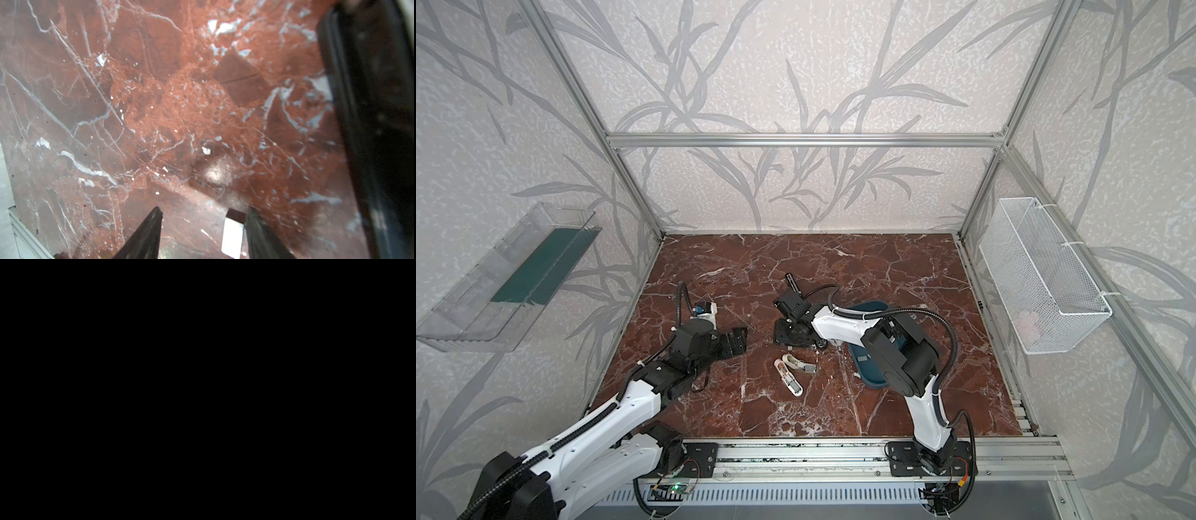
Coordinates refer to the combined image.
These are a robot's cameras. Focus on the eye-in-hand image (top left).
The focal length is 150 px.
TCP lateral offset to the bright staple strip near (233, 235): right: 2.4 centimeters
